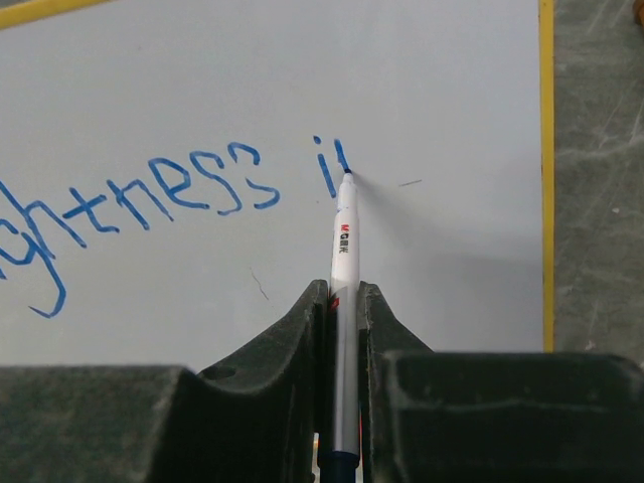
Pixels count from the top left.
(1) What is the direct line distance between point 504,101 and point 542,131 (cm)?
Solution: 2.5
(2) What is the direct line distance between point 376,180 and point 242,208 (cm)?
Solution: 6.4
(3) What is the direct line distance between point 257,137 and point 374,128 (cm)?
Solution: 5.1
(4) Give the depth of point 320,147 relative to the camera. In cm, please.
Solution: 19.3
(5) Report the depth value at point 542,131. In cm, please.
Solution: 19.3
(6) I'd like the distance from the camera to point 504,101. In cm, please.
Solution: 18.5
